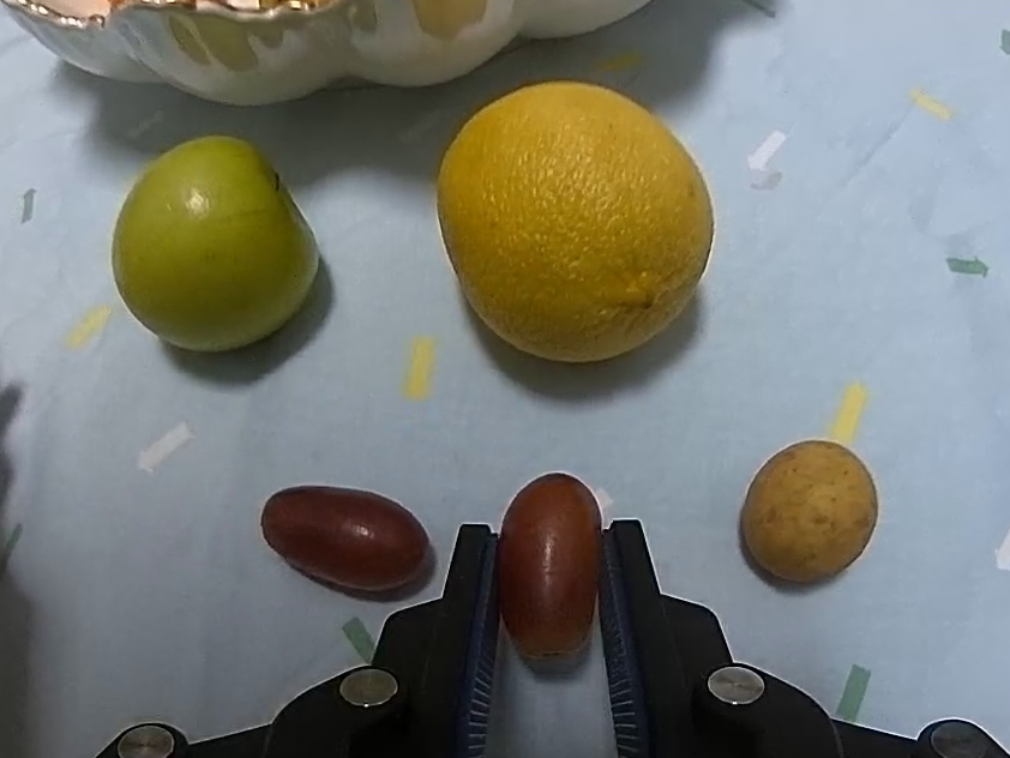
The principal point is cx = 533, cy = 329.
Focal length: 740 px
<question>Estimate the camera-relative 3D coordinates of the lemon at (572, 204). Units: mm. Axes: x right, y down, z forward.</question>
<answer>(4, -26, 127)</answer>
